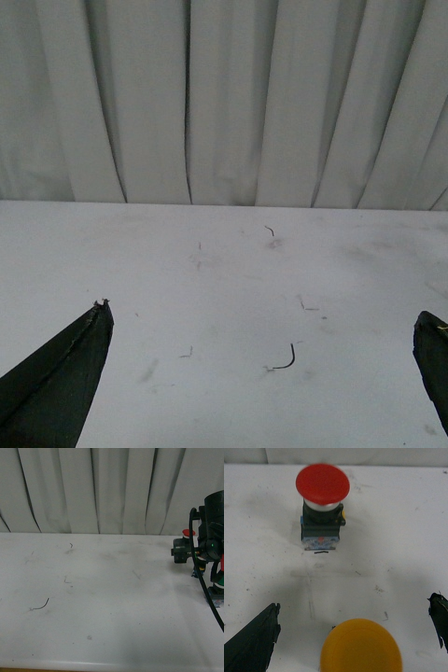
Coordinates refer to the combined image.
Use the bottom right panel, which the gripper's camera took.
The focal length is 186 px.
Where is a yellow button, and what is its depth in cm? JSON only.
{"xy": [362, 646], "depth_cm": 8.4}
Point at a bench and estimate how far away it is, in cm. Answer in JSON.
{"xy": [238, 541], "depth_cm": 18.8}
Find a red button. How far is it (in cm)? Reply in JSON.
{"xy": [323, 502], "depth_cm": 12.9}
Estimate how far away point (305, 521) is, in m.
0.157
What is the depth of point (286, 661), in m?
0.146
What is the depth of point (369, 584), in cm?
18.1
